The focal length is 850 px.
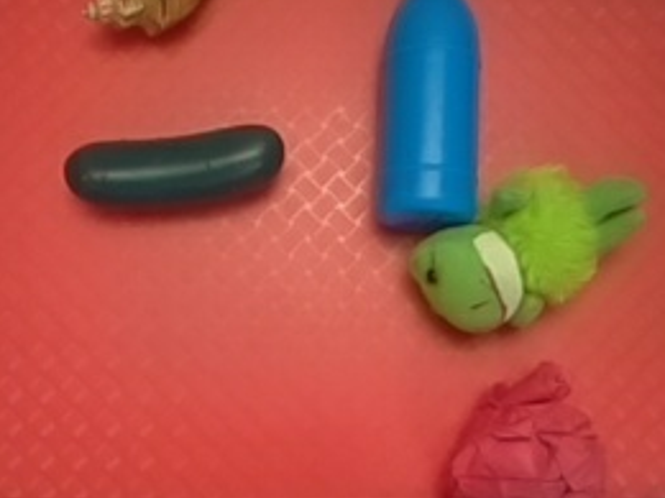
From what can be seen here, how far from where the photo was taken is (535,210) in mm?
274

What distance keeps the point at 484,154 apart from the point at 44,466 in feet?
0.62

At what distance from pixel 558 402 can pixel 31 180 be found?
0.20 metres

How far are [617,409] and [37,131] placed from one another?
0.756 ft

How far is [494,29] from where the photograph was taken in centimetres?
31.8

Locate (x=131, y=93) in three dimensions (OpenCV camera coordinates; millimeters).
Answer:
(-72, -56, 308)

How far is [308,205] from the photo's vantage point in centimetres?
30.4

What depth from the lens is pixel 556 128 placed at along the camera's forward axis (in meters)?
0.31

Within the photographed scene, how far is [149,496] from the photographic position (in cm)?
28.5

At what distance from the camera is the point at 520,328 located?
30.1cm

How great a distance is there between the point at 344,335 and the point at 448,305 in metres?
0.04

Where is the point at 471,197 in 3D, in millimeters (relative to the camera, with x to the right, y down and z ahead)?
(45, -17, 275)

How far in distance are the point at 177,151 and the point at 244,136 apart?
2.3 centimetres

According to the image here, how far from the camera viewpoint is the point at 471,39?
28.9cm

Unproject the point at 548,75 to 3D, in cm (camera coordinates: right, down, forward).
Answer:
(8.0, -6.4, 31.7)

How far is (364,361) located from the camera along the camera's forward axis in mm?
297

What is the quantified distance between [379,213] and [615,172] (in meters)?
0.09

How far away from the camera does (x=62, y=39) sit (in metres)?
0.31
